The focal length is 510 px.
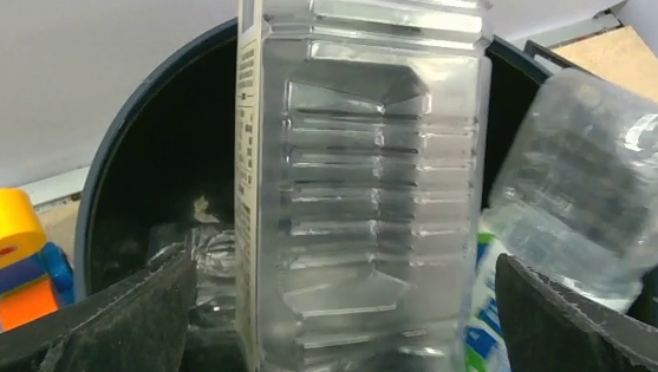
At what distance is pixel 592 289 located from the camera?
0.178m

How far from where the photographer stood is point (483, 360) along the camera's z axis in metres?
0.183

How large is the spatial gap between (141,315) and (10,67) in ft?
0.936

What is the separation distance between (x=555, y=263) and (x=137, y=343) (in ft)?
0.475

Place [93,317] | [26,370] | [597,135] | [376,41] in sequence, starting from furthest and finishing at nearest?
[597,135], [376,41], [93,317], [26,370]

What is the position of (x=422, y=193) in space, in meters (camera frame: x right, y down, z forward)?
(0.031, 0.002, 0.167)

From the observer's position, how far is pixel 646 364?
2.71 inches

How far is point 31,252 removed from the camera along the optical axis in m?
0.325

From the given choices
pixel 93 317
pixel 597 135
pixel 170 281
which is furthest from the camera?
pixel 597 135

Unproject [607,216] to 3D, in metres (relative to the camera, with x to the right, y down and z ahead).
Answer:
(0.100, 0.011, 0.174)

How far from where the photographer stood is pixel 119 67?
0.371 m

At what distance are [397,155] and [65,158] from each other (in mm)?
358

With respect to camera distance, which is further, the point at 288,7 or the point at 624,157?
the point at 624,157

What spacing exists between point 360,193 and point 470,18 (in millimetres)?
66

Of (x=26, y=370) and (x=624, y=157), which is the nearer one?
(x=26, y=370)

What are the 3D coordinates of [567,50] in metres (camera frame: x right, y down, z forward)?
(0.307, -0.175, 0.624)

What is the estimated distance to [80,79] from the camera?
14.41 inches

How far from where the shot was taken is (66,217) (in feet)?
1.389

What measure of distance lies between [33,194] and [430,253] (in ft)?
1.248

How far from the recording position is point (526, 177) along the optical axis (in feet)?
0.640

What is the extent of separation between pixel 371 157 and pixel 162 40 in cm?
26.0

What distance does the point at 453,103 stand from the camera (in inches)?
6.41

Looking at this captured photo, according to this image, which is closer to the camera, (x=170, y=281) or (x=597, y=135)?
(x=170, y=281)
